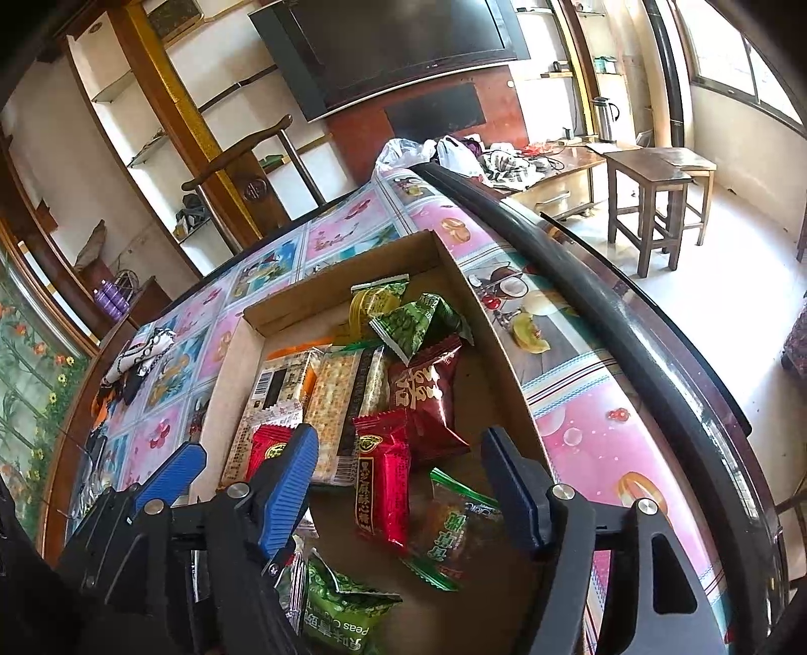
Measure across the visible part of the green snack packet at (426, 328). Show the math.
Physical size ≈ 4.8 cm
Edge pixels: (389, 346), (459, 313)
Size in the image = sqrt((459 - 389)^2 + (346 - 313)^2) = 77 px
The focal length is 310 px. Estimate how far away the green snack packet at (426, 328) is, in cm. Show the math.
Depth = focal length * physical size / size in the image = 310 * 4.8 / 77 = 19.3 cm
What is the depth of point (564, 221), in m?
1.455
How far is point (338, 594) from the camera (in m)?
0.102
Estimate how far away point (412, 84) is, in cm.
111.3
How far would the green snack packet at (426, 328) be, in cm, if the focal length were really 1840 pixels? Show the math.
Depth = focal length * physical size / size in the image = 1840 * 4.8 / 77 = 114.7 cm
